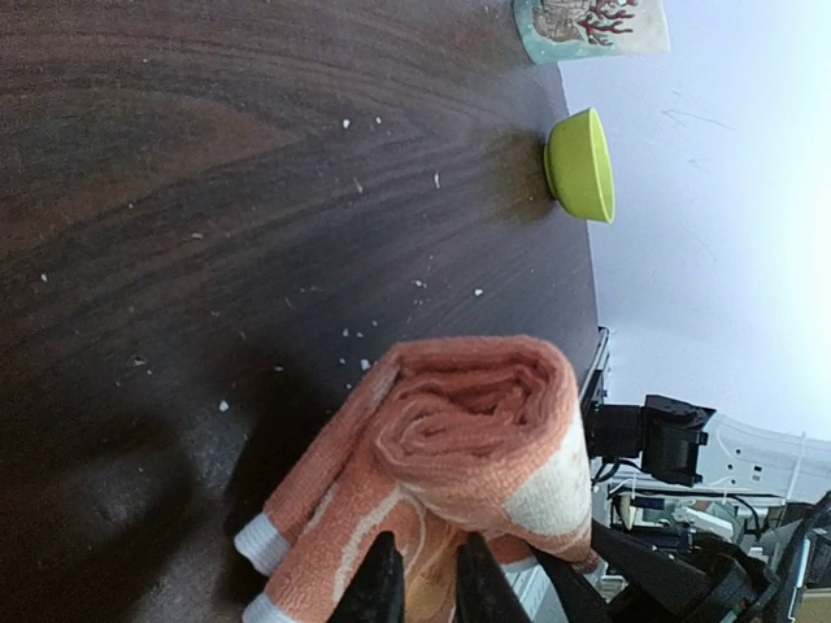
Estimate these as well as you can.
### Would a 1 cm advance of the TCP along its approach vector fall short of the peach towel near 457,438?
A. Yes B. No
A

